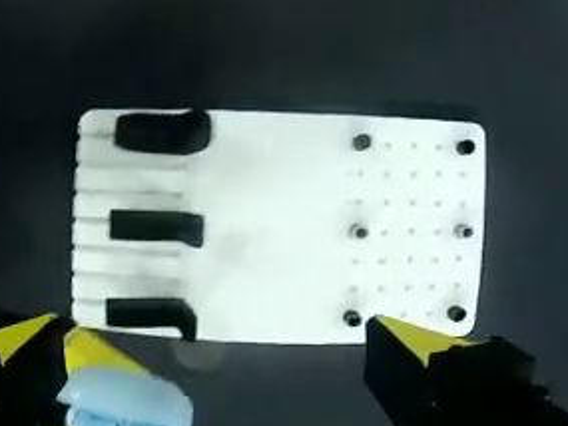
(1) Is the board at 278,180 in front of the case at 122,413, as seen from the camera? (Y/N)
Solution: N
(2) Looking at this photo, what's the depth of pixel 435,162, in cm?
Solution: Estimated at 28.7cm.
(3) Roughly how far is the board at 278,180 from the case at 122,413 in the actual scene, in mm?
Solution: It's about 184mm.
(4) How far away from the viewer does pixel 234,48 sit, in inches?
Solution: 11.2in from the camera.
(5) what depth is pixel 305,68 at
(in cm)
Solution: Roughly 28.7cm from the viewpoint.
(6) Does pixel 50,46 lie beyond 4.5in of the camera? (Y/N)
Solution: Y
